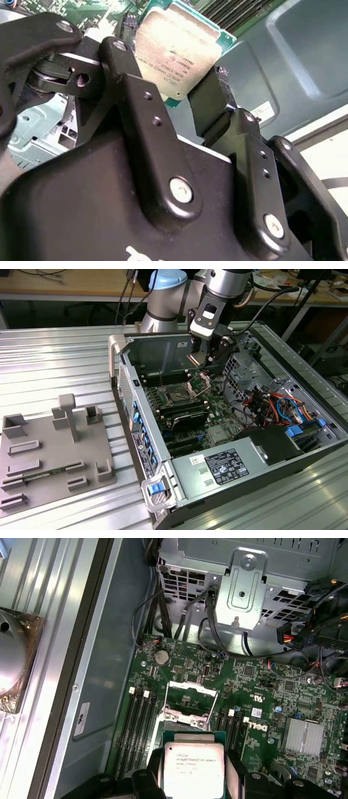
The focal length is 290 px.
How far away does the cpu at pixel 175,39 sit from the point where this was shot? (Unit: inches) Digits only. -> 6
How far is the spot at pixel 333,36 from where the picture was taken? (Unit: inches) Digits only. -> 9
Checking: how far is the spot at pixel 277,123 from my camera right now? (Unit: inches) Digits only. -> 8
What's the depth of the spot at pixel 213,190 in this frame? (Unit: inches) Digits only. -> 3
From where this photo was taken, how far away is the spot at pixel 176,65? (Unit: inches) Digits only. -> 6
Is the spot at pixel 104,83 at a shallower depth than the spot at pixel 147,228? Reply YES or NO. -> NO.
